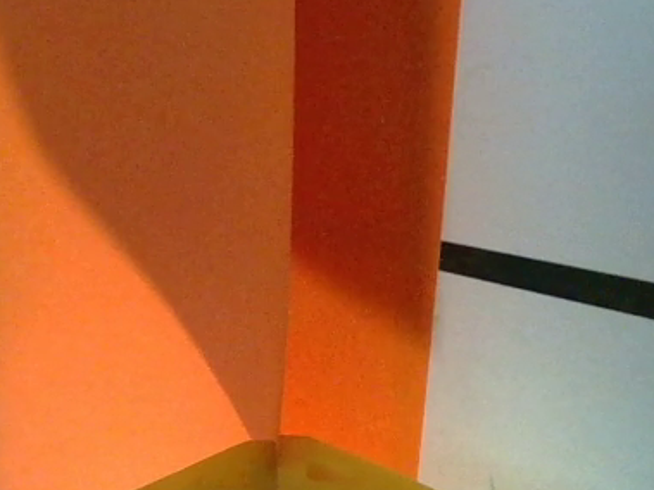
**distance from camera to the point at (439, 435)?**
9.4 centimetres.

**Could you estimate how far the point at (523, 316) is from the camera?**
8.3 centimetres.

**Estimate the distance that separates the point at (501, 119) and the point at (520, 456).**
4.1 centimetres.

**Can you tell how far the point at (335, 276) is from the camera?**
9.8 centimetres.

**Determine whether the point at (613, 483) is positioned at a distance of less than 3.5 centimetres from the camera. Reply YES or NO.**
NO.

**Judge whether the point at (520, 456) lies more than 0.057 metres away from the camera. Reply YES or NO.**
YES.

